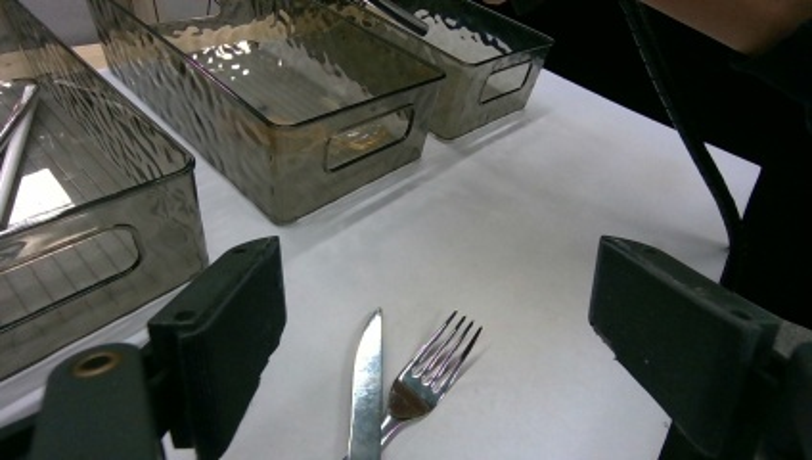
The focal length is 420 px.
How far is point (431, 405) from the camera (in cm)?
20.7
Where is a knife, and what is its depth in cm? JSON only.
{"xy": [368, 368], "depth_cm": 21.4}
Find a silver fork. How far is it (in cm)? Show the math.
Pixel: (424, 382)
Edge pixels: (405, 366), (443, 395)
Apparent size = √((443 - 405)² + (395 - 366)²) = 48 px
Real size ≈ 2.4 cm
Distance from the camera = focal length × real size / apparent size = 420 × 2.4 / 48 = 21.0 cm
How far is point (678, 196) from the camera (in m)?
0.40
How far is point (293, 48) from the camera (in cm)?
42.6
